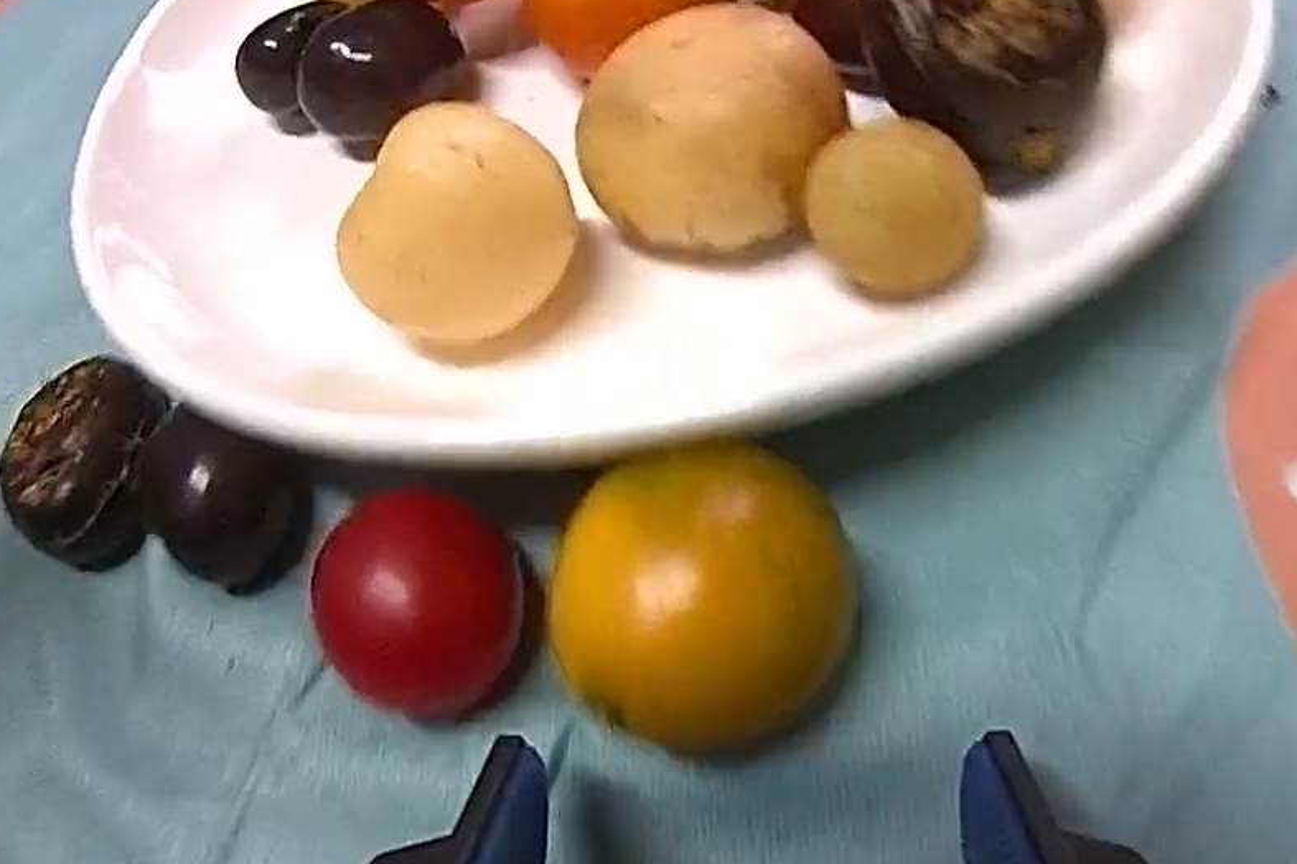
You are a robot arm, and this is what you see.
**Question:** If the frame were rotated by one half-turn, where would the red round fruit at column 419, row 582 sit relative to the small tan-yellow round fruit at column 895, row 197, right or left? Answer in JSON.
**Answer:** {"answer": "right"}

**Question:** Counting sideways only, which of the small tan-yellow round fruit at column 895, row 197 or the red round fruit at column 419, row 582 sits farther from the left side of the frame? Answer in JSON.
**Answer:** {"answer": "the small tan-yellow round fruit"}

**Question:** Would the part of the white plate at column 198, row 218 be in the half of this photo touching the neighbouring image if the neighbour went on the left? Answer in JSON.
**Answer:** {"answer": "yes"}

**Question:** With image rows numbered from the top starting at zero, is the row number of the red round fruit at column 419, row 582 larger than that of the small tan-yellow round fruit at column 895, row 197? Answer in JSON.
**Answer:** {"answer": "yes"}

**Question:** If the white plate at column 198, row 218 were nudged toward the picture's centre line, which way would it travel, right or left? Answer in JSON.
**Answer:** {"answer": "right"}

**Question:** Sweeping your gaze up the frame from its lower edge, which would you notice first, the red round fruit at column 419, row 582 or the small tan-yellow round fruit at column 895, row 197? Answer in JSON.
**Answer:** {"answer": "the red round fruit"}

